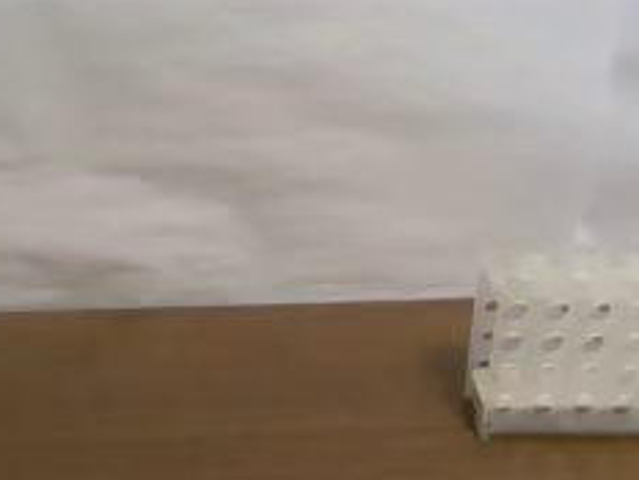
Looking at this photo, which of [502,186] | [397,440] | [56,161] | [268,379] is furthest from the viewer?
[502,186]

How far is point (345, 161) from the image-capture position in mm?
637

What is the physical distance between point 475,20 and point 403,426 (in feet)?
0.899

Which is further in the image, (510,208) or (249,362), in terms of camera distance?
(510,208)

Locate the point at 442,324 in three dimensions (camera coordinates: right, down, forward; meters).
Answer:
(0.085, 0.060, 0.645)

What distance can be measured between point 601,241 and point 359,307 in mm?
184

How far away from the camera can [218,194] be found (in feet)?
2.077

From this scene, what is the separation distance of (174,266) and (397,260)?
0.537 ft

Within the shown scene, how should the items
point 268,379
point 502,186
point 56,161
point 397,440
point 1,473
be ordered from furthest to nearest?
point 502,186 → point 56,161 → point 268,379 → point 397,440 → point 1,473

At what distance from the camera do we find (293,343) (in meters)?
0.610

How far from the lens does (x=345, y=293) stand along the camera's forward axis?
0.674 metres

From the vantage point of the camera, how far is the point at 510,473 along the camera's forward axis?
48.3cm

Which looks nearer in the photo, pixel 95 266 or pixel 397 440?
pixel 397 440

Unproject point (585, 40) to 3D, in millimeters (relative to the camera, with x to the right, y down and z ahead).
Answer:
(176, -133, 633)

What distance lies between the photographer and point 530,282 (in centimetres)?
49.3

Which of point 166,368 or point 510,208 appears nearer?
point 166,368

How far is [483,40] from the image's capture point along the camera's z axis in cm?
62.1

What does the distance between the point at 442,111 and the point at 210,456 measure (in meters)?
0.292

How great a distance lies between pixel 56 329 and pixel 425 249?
0.899 feet

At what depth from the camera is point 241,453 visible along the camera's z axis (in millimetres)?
486

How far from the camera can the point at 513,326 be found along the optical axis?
0.492m

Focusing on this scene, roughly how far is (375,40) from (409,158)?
0.086 m

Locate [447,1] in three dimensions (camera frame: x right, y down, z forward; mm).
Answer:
(82, -155, 608)
